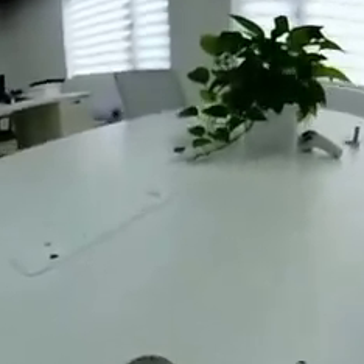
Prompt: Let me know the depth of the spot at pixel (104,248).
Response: Roughly 39.5 centimetres.

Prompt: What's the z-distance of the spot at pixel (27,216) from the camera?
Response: Maybe 48.3 centimetres.

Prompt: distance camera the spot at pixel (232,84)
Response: It's roughly 80.9 centimetres from the lens.

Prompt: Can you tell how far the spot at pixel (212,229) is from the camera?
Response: 44.3 centimetres or so.

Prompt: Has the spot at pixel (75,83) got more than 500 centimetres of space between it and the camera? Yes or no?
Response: no

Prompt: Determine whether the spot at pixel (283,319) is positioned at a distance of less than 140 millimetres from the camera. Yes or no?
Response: no

